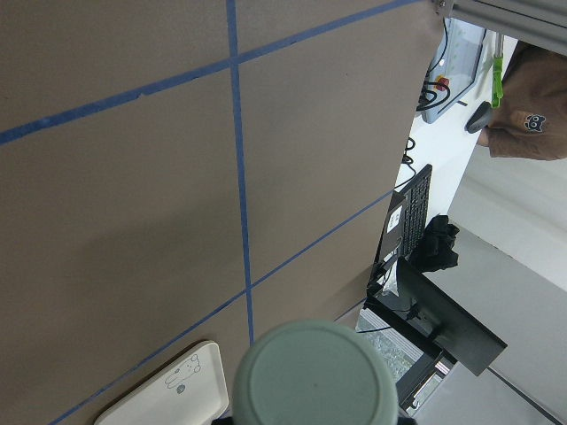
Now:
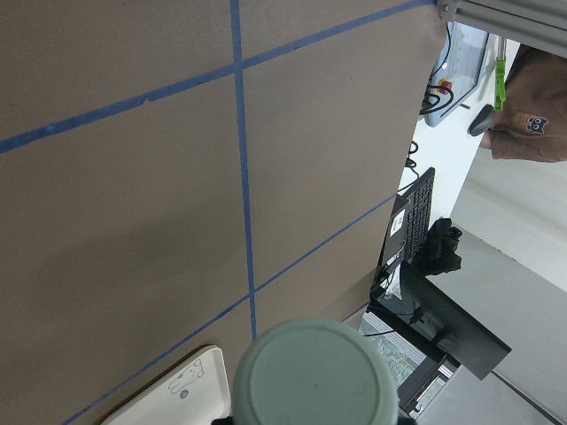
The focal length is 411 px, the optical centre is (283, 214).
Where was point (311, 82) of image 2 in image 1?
[307, 77]
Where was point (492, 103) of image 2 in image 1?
[489, 100]
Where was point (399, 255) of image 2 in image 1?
[396, 251]
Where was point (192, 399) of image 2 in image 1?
[189, 395]
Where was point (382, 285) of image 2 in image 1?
[379, 281]
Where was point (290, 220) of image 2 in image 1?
[286, 216]
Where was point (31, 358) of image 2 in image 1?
[27, 351]
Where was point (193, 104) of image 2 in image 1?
[189, 99]
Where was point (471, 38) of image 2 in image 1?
[469, 34]
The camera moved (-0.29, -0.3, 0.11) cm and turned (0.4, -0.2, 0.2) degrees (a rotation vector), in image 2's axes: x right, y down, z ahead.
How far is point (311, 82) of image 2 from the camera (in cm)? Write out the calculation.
Match in image 1: (307, 77)
Lens distortion: small
Without the rotation = (307, 77) rotated by (-0.4, 0.2, -0.2) degrees = (308, 80)
Disparity in x = 308 - 311 = -3 px, too small to triangulate
Depth by eye: about 50.3 cm
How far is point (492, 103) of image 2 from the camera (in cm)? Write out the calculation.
Match in image 1: (489, 100)
Lens distortion: small
Without the rotation = (489, 100) rotated by (-0.4, 0.2, -0.2) degrees = (490, 102)
Disparity in x = 490 - 492 = -2 px, too small to triangulate
Depth by eye: about 130.2 cm
